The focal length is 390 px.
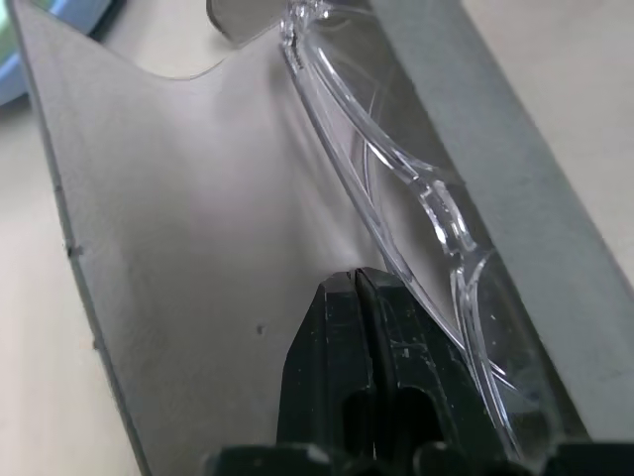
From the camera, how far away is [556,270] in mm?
68

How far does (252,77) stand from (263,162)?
0.027 m

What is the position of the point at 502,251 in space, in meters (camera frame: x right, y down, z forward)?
(0.033, 0.001, 0.069)

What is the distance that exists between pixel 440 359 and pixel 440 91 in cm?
5.0

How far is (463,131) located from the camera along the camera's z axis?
0.074 metres

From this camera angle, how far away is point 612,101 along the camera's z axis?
89 millimetres

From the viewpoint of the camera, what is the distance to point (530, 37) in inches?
3.64

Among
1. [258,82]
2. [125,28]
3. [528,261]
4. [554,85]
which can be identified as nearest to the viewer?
[528,261]

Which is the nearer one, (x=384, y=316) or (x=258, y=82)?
(x=384, y=316)

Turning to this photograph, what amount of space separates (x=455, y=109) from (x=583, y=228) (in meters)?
0.035

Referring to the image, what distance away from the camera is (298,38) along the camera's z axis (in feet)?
0.355

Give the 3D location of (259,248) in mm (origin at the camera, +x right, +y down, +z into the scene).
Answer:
(-16, 1, 109)

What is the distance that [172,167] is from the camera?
0.361ft

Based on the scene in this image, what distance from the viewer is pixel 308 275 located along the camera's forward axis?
107mm

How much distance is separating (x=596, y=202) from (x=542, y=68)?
3.5 centimetres

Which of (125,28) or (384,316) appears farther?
(125,28)

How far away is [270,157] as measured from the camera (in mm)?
114

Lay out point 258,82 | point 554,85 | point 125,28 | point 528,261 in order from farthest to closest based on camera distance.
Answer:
point 125,28
point 258,82
point 554,85
point 528,261

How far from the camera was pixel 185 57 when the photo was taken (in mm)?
140

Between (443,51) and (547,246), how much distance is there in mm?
44

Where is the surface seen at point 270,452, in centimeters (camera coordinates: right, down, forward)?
(-0.6, 2.6, 4.9)

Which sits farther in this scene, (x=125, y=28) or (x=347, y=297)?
(x=125, y=28)
